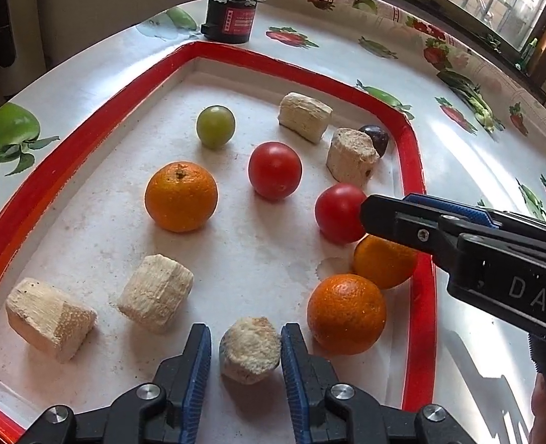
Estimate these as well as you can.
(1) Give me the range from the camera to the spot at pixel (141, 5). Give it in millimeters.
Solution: roughly 1193 millimeters
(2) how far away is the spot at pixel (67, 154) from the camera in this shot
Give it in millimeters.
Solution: roughly 137 millimeters
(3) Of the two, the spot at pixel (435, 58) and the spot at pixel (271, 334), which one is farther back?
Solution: the spot at pixel (435, 58)
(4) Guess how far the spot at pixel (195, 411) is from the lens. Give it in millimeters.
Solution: roughly 74 millimeters
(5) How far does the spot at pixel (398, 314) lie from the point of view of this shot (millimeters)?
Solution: roughly 156 millimeters
